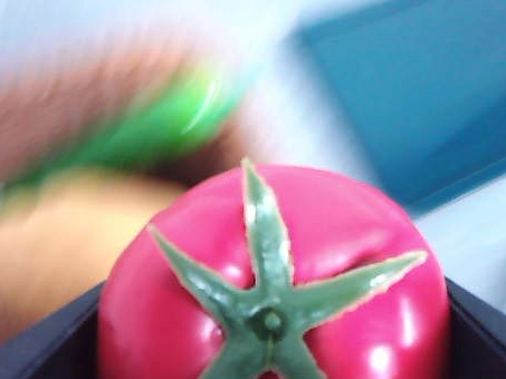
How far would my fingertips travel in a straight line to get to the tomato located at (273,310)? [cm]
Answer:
2.6
